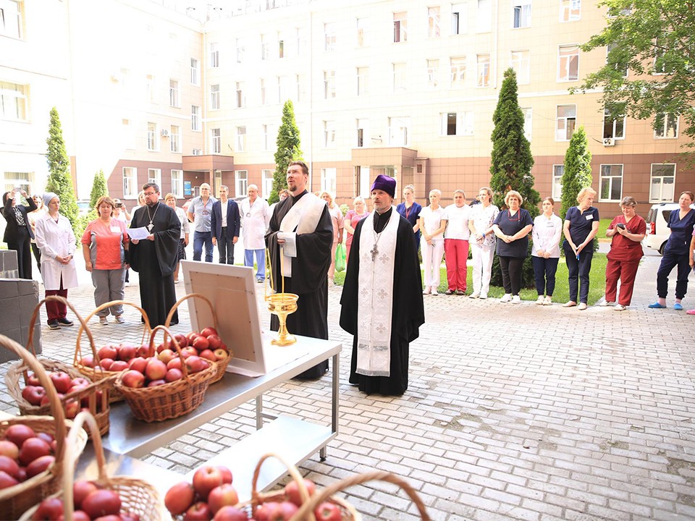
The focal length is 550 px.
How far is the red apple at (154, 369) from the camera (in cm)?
264.3
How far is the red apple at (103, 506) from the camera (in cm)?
160.6
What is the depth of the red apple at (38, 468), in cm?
174.5
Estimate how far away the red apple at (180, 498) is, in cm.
180.2
